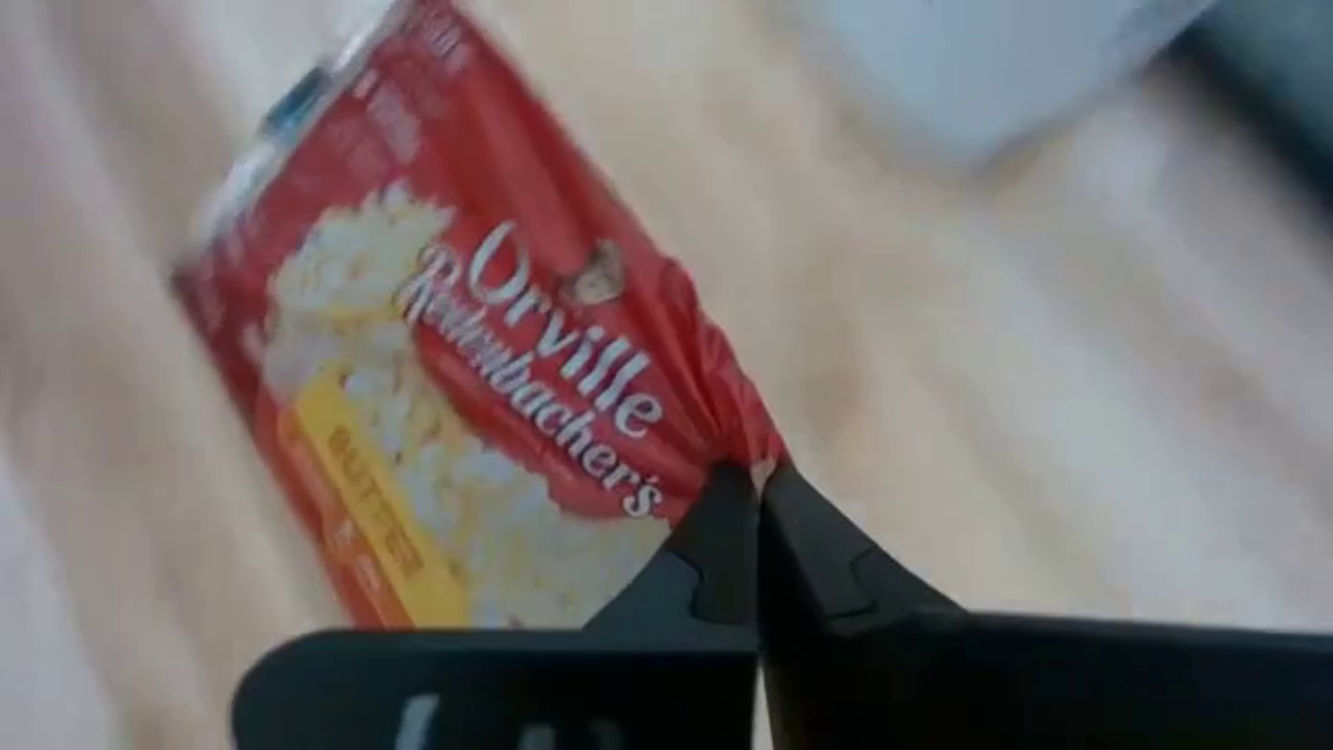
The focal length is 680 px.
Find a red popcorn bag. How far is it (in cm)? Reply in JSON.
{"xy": [496, 396], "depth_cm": 12.1}
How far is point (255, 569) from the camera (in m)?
0.158
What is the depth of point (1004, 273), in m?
0.203
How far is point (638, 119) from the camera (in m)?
0.217
